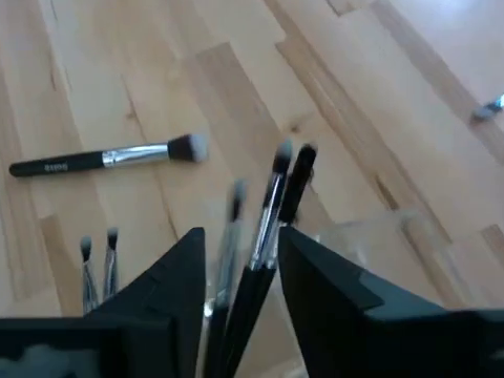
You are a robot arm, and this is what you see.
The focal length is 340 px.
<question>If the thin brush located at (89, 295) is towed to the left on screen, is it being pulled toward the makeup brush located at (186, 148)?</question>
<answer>no</answer>
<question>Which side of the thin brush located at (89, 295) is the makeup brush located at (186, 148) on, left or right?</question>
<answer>right</answer>
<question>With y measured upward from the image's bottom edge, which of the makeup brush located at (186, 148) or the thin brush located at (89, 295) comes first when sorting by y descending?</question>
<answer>the makeup brush</answer>
